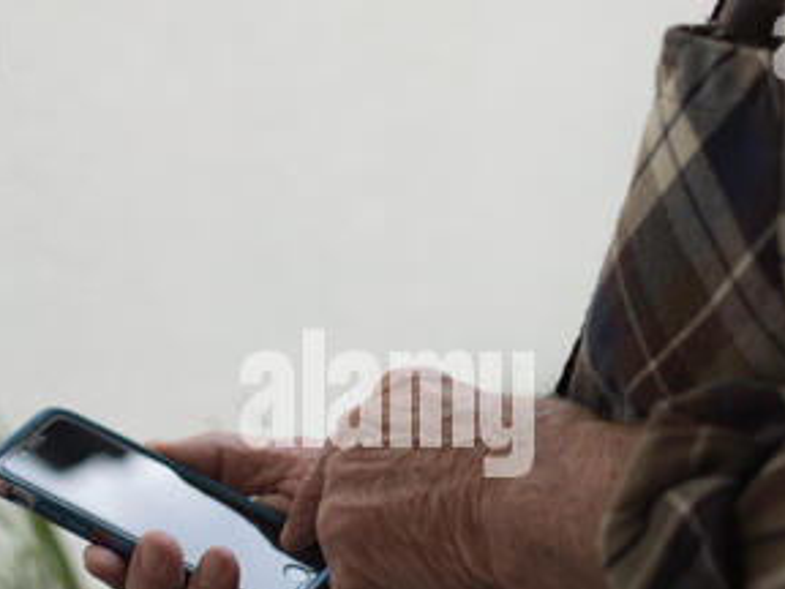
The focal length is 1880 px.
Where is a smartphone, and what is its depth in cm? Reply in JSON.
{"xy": [145, 503], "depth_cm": 70.0}
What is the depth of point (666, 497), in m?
0.503
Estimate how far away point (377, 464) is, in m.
0.610
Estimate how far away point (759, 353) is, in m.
0.532
